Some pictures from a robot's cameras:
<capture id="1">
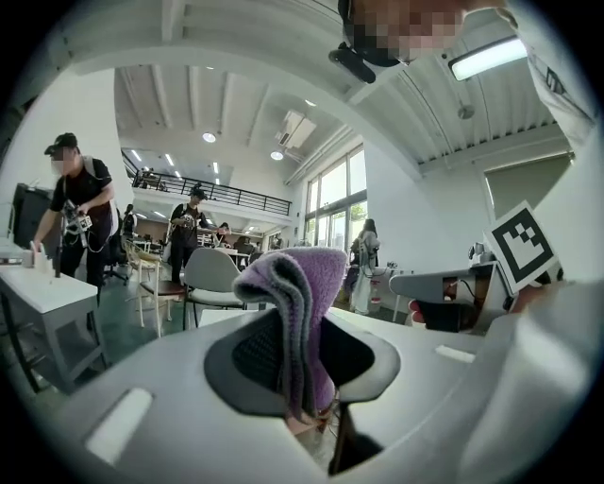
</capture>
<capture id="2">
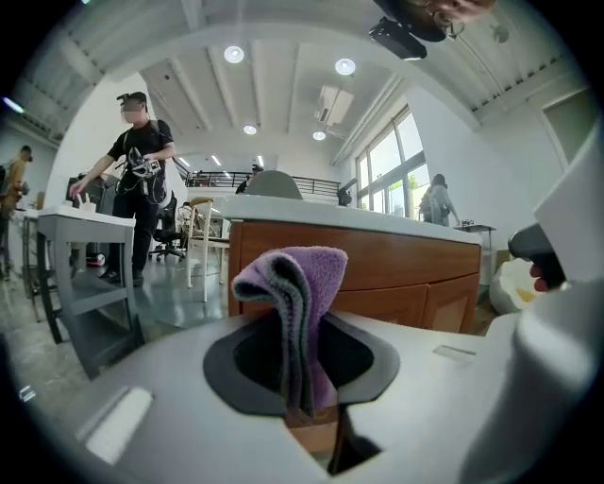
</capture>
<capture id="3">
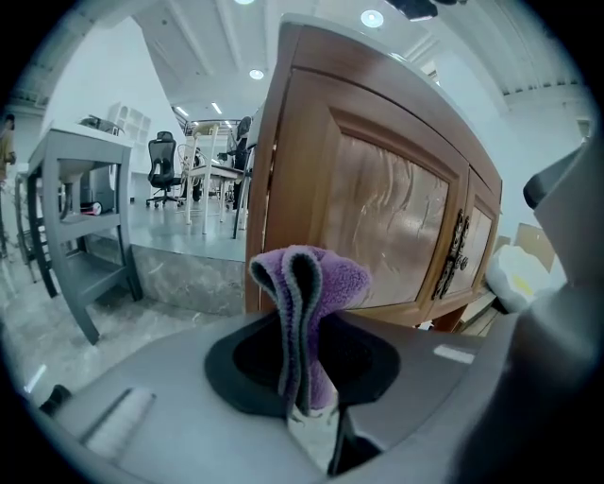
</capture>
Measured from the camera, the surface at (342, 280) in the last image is 0.09 m away.
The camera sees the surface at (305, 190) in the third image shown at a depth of 0.11 m.
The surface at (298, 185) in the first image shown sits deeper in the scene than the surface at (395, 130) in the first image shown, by 5.19 m.
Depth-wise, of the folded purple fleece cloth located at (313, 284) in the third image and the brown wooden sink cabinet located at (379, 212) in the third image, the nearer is the folded purple fleece cloth.
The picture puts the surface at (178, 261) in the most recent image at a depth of 0.50 m.
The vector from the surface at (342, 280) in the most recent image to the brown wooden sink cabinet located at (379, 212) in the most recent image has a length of 0.08 m.
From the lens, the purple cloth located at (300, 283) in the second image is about 0.08 m away.
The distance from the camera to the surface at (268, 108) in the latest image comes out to 0.08 m.
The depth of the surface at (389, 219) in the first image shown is 2.77 m.
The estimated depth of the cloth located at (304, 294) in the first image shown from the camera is 0.08 m.
